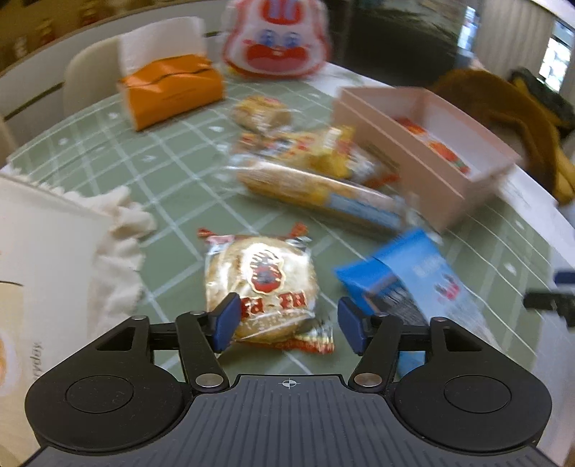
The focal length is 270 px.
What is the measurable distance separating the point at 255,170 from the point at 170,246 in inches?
3.88

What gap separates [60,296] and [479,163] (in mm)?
511

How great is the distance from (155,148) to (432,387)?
349 mm

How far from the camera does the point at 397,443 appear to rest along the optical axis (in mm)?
38

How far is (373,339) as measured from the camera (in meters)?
0.081

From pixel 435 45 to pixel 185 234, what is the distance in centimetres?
209.7

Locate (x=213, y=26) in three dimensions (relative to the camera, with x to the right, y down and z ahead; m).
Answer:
(-0.354, -0.996, 0.938)

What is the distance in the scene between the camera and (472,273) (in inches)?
8.46

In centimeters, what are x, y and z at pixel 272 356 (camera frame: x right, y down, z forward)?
(-1.0, 7.7, 16.4)

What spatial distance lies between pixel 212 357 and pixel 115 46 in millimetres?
981

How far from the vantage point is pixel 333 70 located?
1.679 ft

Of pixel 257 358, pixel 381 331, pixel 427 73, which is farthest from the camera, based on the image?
pixel 427 73

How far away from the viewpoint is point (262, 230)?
0.228 metres

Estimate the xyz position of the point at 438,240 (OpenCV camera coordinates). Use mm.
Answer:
(147, 3, 236)

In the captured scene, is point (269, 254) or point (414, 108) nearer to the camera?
point (269, 254)

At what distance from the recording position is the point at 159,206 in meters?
0.238

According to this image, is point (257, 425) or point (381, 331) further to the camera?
point (381, 331)

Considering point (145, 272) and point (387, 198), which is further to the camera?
point (387, 198)

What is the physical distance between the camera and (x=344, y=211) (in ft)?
0.719

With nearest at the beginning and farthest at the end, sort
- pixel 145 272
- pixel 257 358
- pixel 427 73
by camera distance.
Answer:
pixel 257 358 < pixel 145 272 < pixel 427 73

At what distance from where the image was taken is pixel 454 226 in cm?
25.1

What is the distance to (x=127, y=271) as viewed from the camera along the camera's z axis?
0.185 metres

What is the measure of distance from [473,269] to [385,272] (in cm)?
11.6
